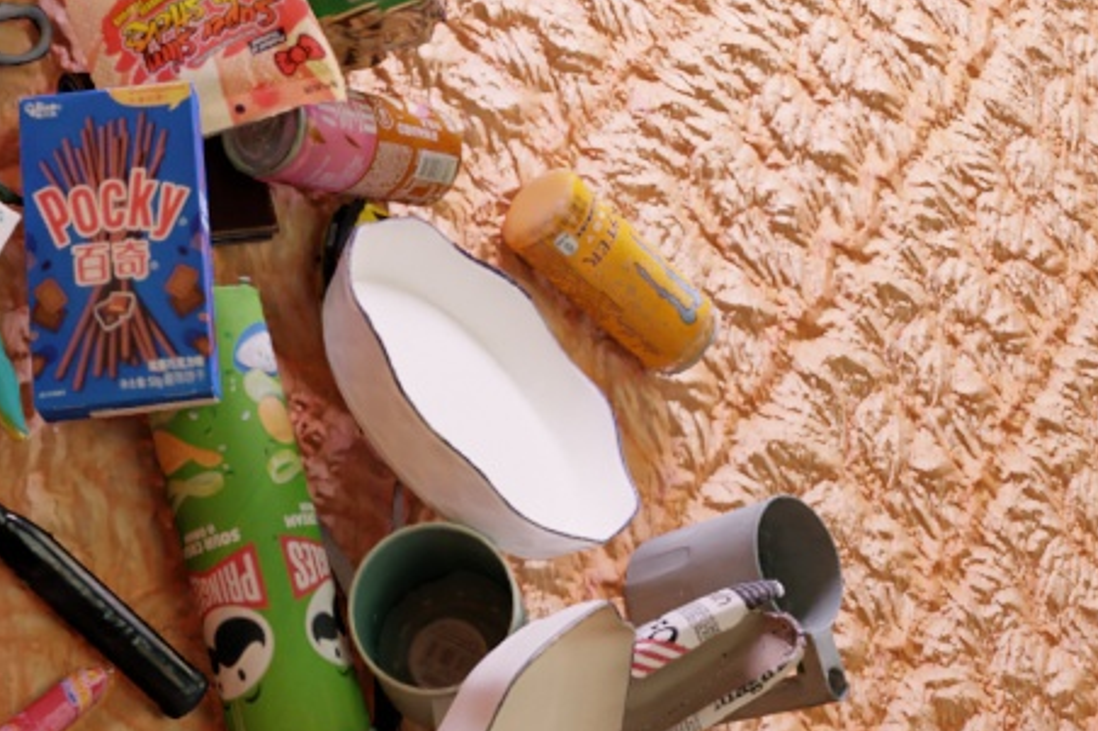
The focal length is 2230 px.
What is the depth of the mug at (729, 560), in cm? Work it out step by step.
Edges: (624, 598), (842, 598)
Actual size ≈ 12.9 cm
Size in the image = 842 - 624 = 218 px
Distance = focal length × actual size / size in the image = 2230 × 12.9 / 218 = 132.0 cm
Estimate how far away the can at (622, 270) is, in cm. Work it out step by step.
Edges: (520, 189), (704, 352)
Actual size ≈ 15.0 cm
Size in the image = √((704 - 520)² + (352 - 189)²) = 246 px
Distance = focal length × actual size / size in the image = 2230 × 15.0 / 246 = 136.0 cm
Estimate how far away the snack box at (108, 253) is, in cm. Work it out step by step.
Edges: (103, 90), (127, 413)
Actual size ≈ 15.3 cm
Size in the image = √((127 - 103)² + (413 - 90)²) = 324 px
Distance = focal length × actual size / size in the image = 2230 × 15.3 / 324 = 105.3 cm
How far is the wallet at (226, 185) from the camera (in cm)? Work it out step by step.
Edges: (79, 73), (252, 243)
Actual size ≈ 12.5 cm
Size in the image = √((252 - 79)² + (243 - 73)²) = 243 px
Distance = focal length × actual size / size in the image = 2230 × 12.5 / 243 = 114.7 cm
